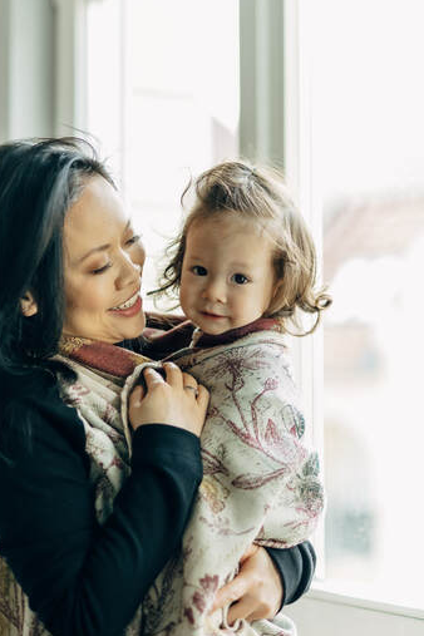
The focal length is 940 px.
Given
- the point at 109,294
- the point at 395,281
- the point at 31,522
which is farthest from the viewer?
the point at 395,281

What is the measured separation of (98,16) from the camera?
6.46 ft

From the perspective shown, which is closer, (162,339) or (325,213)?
(162,339)

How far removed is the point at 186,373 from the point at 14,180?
0.30 metres

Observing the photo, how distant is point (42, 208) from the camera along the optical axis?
40.4 inches

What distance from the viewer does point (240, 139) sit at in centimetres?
157

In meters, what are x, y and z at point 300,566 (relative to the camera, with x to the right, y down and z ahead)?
(0.10, 0.29, 1.10)

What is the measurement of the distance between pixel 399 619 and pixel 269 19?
95cm

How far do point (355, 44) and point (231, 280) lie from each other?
2.04 feet

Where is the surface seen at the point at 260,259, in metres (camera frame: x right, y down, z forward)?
(0.05, -0.07, 1.07)

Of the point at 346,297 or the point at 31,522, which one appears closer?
the point at 31,522

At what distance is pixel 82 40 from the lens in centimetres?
197

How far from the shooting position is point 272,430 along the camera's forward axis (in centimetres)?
100

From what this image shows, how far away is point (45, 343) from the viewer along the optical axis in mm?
1067

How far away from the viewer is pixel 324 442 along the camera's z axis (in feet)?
5.01

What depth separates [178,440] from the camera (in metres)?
0.96

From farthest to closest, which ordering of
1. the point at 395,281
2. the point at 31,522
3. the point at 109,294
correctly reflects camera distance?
the point at 395,281
the point at 109,294
the point at 31,522

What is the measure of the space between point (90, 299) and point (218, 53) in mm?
785

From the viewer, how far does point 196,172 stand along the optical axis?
5.84ft

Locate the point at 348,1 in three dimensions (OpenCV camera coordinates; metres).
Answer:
(0.22, -0.51, 1.52)

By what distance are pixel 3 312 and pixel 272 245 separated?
31 cm
